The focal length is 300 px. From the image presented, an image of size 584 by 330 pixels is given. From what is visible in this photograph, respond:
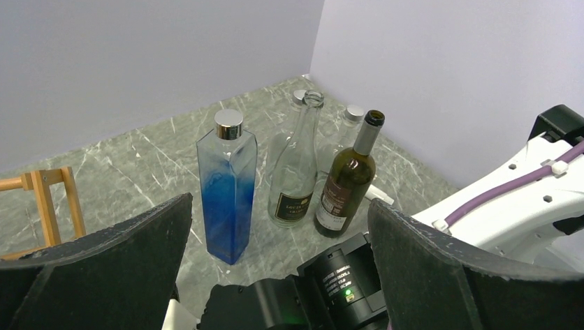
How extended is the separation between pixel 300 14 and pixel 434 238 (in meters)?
0.919

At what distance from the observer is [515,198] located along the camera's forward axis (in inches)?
9.35

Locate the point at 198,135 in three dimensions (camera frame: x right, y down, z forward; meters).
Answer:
(-0.241, -0.075, 0.771)

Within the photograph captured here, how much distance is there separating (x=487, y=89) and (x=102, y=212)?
33.86 inches

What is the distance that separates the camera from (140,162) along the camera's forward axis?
2.233 ft

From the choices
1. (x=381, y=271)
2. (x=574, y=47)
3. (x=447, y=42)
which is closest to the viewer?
(x=381, y=271)

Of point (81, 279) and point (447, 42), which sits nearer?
point (81, 279)

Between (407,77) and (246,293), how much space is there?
754 millimetres

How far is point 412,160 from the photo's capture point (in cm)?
83.2

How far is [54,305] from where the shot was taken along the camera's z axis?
63 millimetres

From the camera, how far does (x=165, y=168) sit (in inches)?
26.81

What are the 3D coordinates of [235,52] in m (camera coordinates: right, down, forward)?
(-0.153, -0.305, 0.817)

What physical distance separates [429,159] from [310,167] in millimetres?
492

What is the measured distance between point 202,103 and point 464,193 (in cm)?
74.1

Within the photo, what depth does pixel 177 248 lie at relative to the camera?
0.131m

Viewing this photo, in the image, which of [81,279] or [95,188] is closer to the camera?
[81,279]

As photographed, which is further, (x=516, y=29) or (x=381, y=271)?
(x=516, y=29)

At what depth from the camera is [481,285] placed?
0.060 meters

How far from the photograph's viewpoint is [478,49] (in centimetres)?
65.9

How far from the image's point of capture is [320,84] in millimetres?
1058

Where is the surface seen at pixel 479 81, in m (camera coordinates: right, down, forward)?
(0.428, -0.192, 0.683)

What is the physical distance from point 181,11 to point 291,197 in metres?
0.476

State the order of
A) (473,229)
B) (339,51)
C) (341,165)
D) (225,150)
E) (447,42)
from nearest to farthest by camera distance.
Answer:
1. (473,229)
2. (225,150)
3. (341,165)
4. (447,42)
5. (339,51)
